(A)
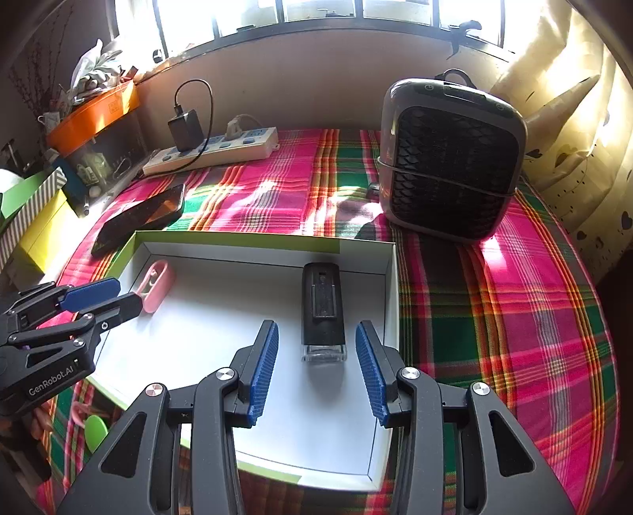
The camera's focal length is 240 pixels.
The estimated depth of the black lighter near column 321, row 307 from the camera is 6 in.
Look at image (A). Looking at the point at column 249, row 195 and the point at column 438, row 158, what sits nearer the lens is the point at column 438, row 158.
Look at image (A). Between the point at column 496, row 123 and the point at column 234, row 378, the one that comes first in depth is the point at column 234, row 378.
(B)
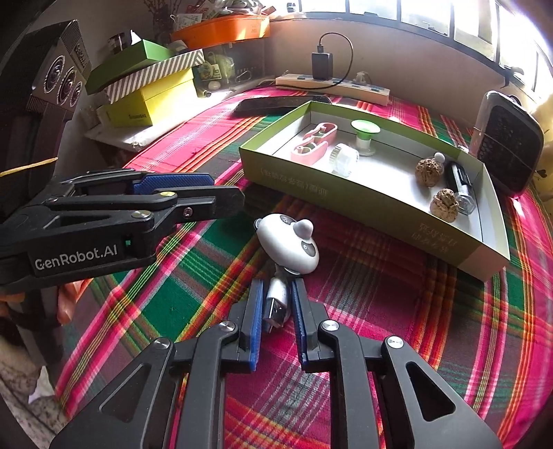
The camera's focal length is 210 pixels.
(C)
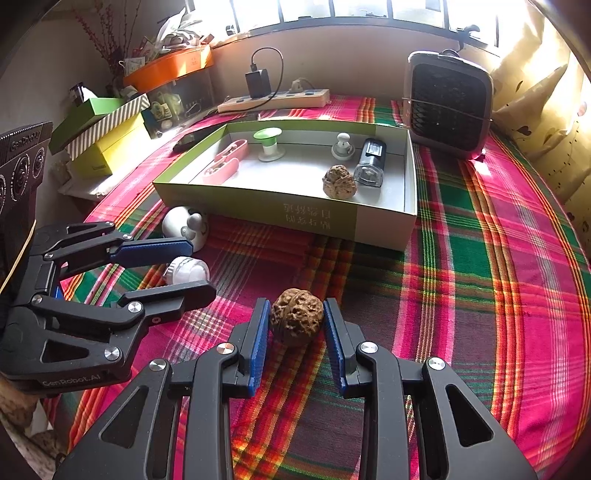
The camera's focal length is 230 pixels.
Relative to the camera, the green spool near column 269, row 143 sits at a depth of 9 in.
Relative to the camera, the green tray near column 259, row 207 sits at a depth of 7 in.
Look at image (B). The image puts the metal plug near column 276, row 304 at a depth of 4 in.
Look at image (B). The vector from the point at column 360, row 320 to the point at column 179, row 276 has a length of 5 in.
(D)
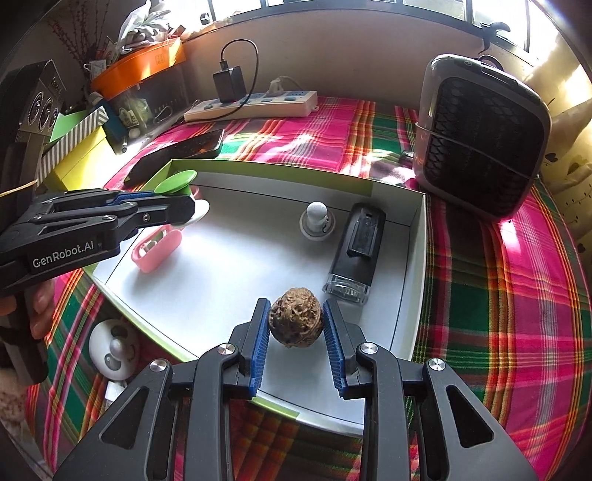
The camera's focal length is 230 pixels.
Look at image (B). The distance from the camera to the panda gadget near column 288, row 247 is 5 in.
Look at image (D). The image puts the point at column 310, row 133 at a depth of 10 in.
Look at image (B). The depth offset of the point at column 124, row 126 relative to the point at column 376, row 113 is 4 in.
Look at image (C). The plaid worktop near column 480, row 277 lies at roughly 5 in from the camera.
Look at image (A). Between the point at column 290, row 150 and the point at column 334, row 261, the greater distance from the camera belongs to the point at column 290, row 150.
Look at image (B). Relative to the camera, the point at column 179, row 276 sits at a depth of 6 in.
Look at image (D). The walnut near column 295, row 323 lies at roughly 4 in from the camera.
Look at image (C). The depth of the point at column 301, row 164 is 9 in.
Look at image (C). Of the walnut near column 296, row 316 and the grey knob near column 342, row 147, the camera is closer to the walnut.
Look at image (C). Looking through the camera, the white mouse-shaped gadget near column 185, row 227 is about 6 in away.
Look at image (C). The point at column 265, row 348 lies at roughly 4 in from the camera.
